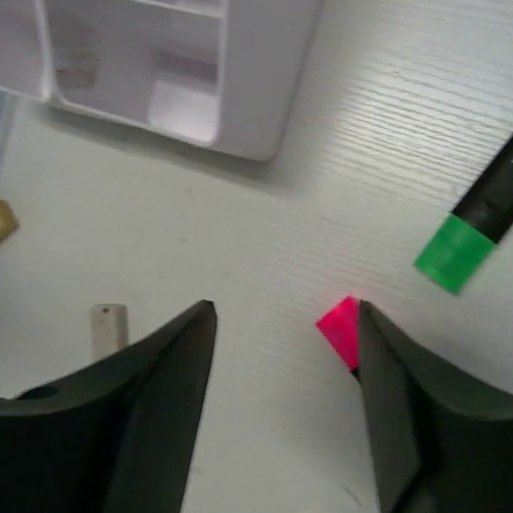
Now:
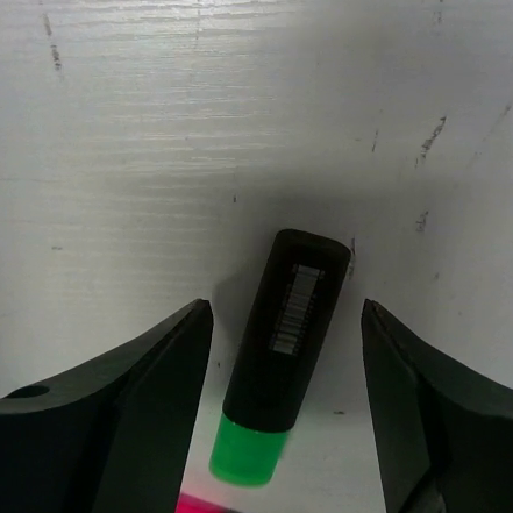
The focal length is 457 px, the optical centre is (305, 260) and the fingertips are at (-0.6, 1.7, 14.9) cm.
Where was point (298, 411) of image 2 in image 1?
[506, 232]
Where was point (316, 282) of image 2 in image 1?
out of view
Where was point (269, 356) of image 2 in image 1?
[509, 169]
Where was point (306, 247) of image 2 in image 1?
out of view
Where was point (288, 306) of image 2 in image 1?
out of view
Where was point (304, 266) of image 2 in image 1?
out of view
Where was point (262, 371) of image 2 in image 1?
[499, 180]
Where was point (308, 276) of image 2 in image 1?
out of view
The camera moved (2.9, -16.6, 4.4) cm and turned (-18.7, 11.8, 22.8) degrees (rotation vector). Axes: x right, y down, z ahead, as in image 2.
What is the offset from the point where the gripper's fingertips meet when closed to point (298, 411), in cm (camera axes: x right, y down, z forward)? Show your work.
Same point in image 1: (506, 232)
Lens distortion: small
With the camera's turn undone = (506, 232) rotated by (18.7, -11.8, -22.8) degrees = (360, 21)
Disparity in y = 21 − 411 = -390 px
Pixels from centre = 21 − 260 = -239 px
Depth = (focal length × move down − pixels from centre × move ahead) / disparity = (457 × (-16.6) − (-239) × 4.4) / (-390) = (-7586.2 − (-1051.6)) / (-390) = -6534.6 / (-390) = 16.8 cm
Right of the camera = (x − centre x) × depth / focal length = (298 − 305) × 16.8 / 457 = -0.3 cm
Down from the camera = (y − centre y) × depth / focal length = (411 − 260) × 16.8 / 457 = 5.6 cm
Offset = (right, down, depth) − fingertips = (-0.3, 5.6, 16.8) − (-0.6, 1.7, 14.9) = (0.3, 3.9, 1.9) cm
Would the fingertips close on that exact spot? no
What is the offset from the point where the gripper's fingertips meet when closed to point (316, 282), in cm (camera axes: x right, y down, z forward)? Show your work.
Same point in image 1: out of view, so can't triangulate
Depth by eye ≈ 14.0 cm
Right of the camera = (x − centre x) × depth / focal length = (316 − 305) × 14.0 / 457 = 0.3 cm
Down from the camera = (y − centre y) × depth / focal length = (282 − 260) × 14.0 / 457 = 0.7 cm
Offset = (right, down, depth) − fingertips = (0.3, 0.7, 14.0) − (-0.6, 1.7, 14.9) = (0.9, -1.0, -0.9) cm
Would the fingertips close on that exact spot? maybe
